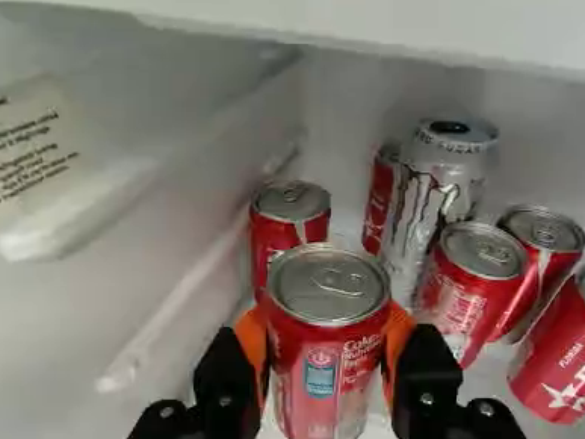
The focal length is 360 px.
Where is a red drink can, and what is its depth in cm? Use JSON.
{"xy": [289, 211], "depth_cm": 24.3}
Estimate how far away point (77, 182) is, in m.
0.129
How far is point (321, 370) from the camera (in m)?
0.151
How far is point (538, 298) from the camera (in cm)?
24.9
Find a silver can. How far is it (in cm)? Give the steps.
Location: (448, 158)
Edges: (393, 195), (463, 220)
Span in the image = √((463 - 393)² + (220 - 195)²) = 74 px
Actual span ≈ 5.0 cm
Depth = focal length × actual span / span in the image = 360 × 5.0 / 74 = 24.3 cm
